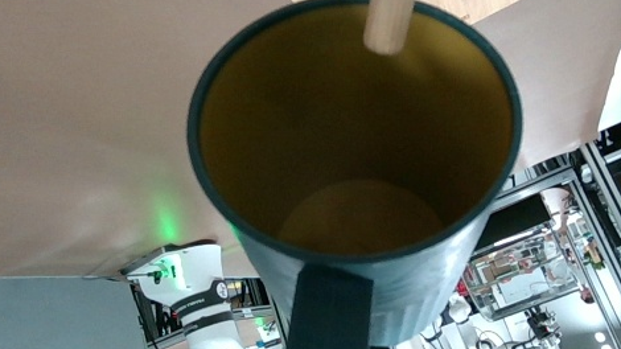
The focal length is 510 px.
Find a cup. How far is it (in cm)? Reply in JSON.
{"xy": [356, 164], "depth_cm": 20.4}
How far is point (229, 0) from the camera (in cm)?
48.0
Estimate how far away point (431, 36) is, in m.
0.148
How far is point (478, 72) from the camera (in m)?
0.145
